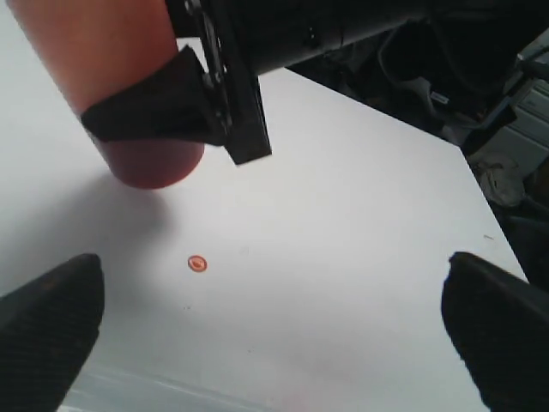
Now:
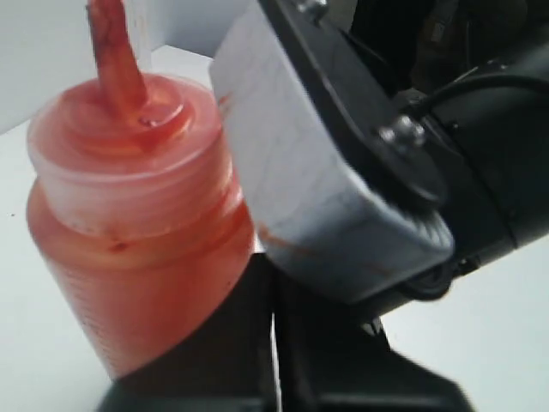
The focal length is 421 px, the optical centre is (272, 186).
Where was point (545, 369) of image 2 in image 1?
[332, 222]
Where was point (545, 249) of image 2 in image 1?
[338, 157]
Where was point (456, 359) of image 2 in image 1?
[278, 214]
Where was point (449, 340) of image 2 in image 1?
[274, 204]
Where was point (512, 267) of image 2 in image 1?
[316, 165]
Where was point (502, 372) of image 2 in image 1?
[306, 223]
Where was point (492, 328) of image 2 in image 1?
[302, 199]
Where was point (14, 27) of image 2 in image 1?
out of view
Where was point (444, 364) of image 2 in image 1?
[271, 217]
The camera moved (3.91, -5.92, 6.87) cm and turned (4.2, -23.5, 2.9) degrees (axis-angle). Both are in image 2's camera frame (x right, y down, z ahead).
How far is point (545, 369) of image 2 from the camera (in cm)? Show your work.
Same point in image 1: (332, 222)
Lens distortion: small
Corrected for the turn = (332, 222) rotated by (-4.2, 23.5, -2.9) degrees = (536, 254)
Parallax in y = 254 - 369 = -115 px
Pixels from centre = 254 - 186 = 68 px
Depth = (focal length * move down - pixels from centre * move ahead) / parallax = (421 * (-5.92) - 68 * 6.87) / (-115) = (-2492.32 - 467.16) / (-115) = -2959.48 / (-115) = 25.7 cm
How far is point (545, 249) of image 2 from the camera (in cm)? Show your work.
Same point in image 1: (338, 157)
Lens distortion: small
Corrected for the turn = (338, 157) rotated by (-4.2, 23.5, -2.9) degrees = (538, 177)
Parallax in y = 177 - 249 = -72 px
Pixels from centre = 177 - 186 = -9 px
Depth = (focal length * move down - pixels from centre * move ahead) / parallax = (421 * (-5.92) - (-9) * 6.87) / (-72) = (-2492.32 - (-61.83)) / (-72) = -2430.49 / (-72) = 33.8 cm
